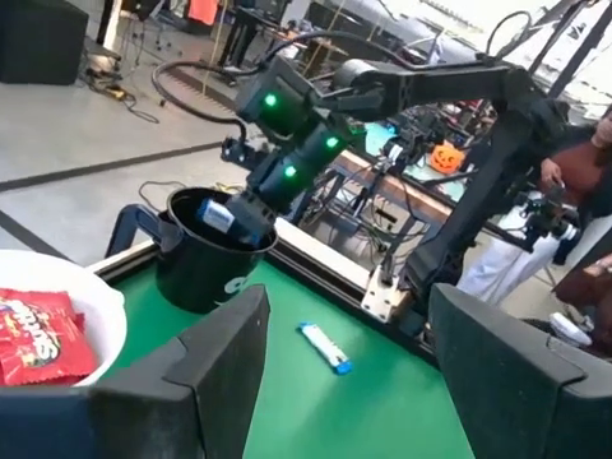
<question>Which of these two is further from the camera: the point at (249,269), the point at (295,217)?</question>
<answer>The point at (295,217) lies farther out.</answer>
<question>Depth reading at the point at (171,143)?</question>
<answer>Looks like 3.31 m.</answer>
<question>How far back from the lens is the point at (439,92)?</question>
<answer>The depth is 0.48 m.</answer>
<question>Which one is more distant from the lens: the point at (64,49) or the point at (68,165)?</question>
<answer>The point at (64,49) is farther.</answer>
